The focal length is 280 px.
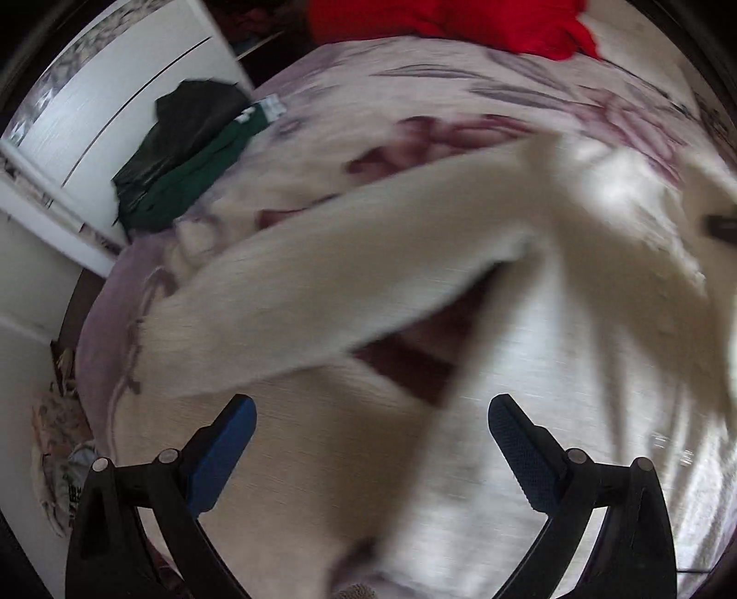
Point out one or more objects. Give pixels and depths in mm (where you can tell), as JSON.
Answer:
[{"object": "purple floral blanket", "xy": [460, 106], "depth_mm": 317}, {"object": "white wardrobe", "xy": [106, 115]}, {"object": "red garment", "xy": [452, 18]}, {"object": "cream fuzzy jacket", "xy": [575, 349], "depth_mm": 168}]

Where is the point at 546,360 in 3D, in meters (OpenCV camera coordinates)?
(0.117, 0.033, 0.167)

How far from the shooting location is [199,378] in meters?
0.221

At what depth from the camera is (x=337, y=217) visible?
23.7cm

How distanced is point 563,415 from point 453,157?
0.844ft

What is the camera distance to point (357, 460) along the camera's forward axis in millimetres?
184

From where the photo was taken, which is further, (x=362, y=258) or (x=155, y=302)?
(x=155, y=302)

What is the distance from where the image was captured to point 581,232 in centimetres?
19.5

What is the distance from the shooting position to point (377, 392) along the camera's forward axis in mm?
196

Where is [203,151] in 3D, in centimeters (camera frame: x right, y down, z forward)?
(-26.5, -24.7, 32.8)

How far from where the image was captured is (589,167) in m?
0.213

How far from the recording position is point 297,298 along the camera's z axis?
0.698ft

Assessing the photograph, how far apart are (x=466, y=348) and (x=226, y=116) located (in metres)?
0.490

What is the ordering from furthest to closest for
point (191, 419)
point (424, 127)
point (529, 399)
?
1. point (424, 127)
2. point (191, 419)
3. point (529, 399)

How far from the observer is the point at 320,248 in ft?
0.743

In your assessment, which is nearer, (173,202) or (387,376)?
(387,376)

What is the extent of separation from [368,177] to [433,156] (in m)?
0.077

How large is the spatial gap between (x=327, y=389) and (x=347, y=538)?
0.400 ft
